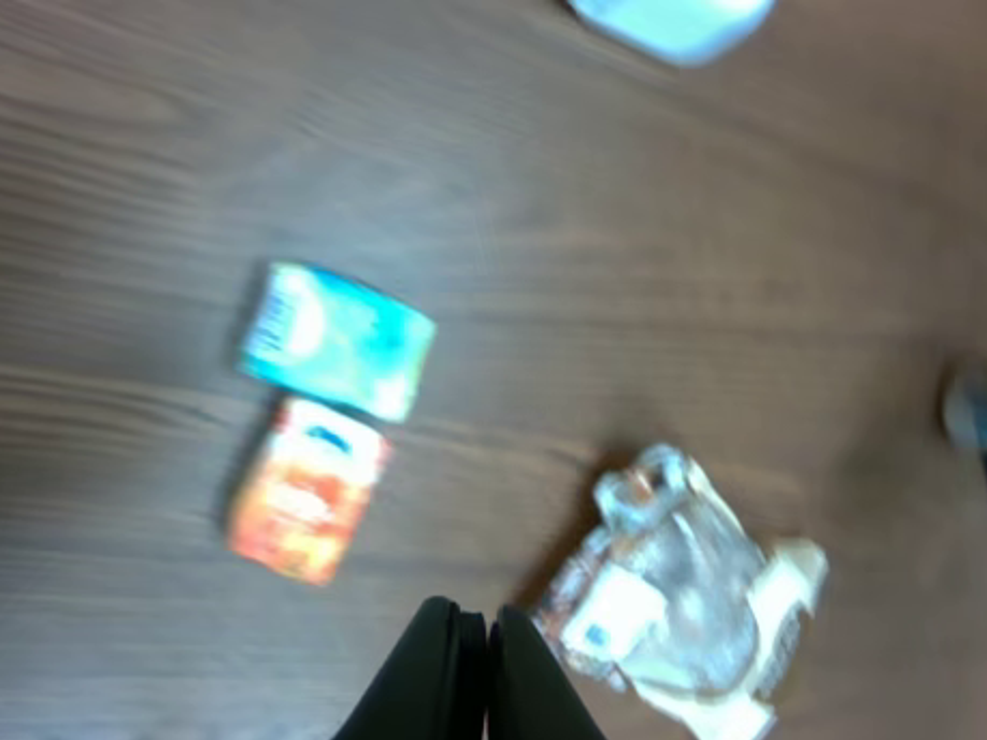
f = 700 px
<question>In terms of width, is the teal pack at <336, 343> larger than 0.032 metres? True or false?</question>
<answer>True.</answer>
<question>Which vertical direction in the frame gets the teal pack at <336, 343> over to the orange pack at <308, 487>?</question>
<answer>down</answer>
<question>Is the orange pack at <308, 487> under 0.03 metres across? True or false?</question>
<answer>False.</answer>
